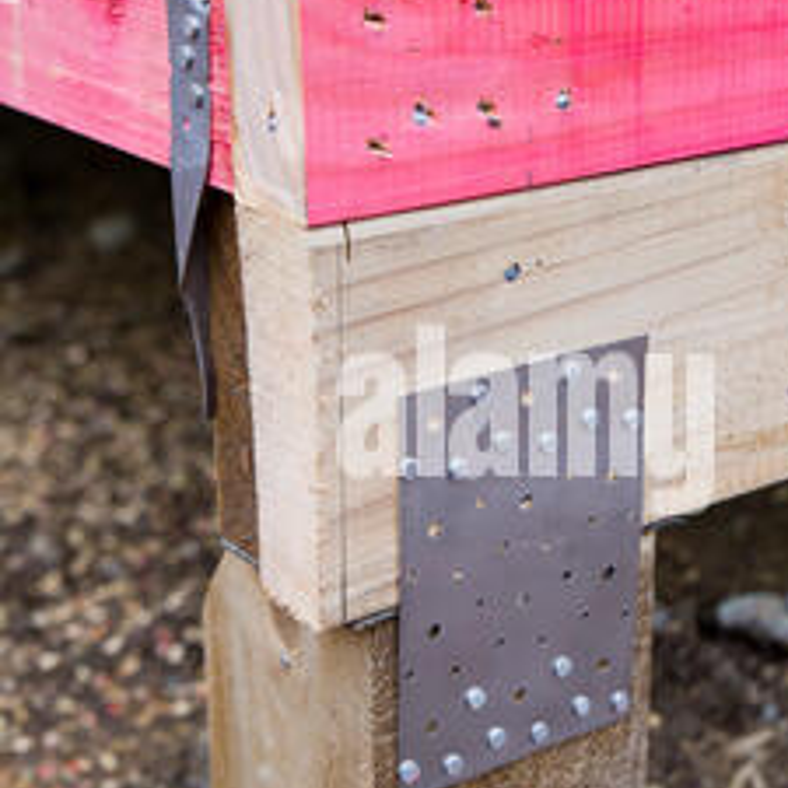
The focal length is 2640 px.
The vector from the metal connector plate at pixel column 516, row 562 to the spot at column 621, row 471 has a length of 5.5 cm.
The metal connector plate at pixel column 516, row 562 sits 101.6 cm from the camera.
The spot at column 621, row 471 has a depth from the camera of 102.7 cm.
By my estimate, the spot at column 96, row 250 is 211.0 cm from the camera.
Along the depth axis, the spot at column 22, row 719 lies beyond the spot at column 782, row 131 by 47.5 cm.
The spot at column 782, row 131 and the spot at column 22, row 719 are 66.7 cm apart.
